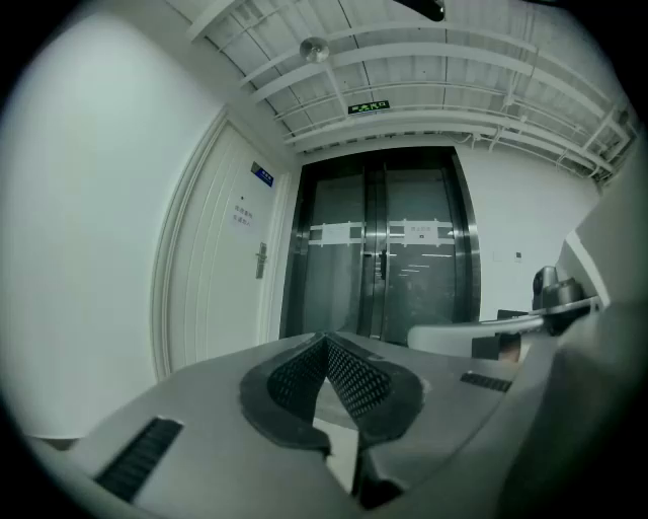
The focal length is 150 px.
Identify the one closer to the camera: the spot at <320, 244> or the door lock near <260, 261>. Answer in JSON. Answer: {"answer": "door lock near <260, 261>"}
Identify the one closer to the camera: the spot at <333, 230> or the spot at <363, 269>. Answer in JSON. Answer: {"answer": "spot at <363, 269>"}
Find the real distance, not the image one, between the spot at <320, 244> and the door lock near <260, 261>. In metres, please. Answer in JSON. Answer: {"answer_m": 0.71}
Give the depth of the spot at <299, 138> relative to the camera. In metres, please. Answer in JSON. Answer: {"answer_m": 1.53}
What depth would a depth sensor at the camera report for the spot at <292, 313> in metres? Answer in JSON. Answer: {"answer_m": 1.72}
